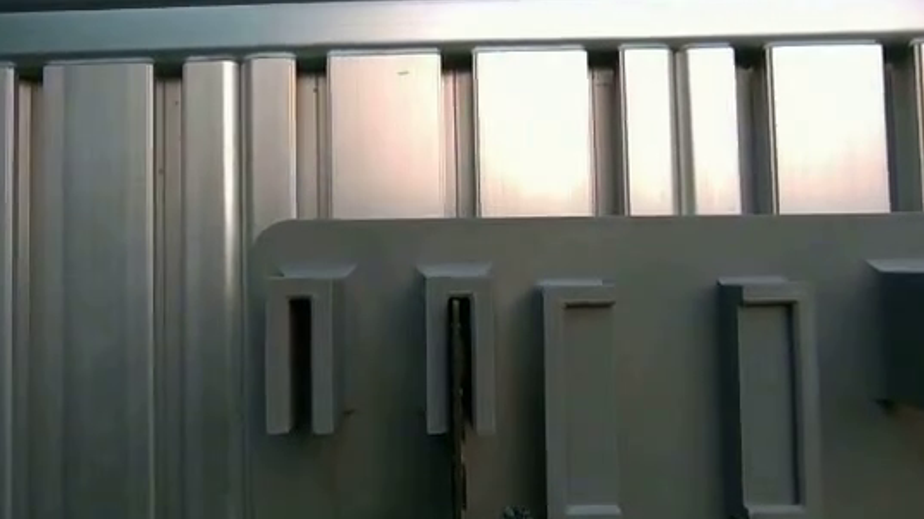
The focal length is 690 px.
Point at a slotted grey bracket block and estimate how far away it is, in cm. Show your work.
Location: (577, 306)
Endpoints: (545, 406), (614, 404)
Apparent span = √((614 − 545)² + (406 − 404)²) = 69 px
Physical span ≈ 1.8 cm
Depth = focal length × physical span / apparent span = 690 × 1.8 / 69 = 18.0 cm
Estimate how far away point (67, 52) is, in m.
0.185
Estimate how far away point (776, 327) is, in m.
0.166
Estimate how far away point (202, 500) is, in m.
0.181
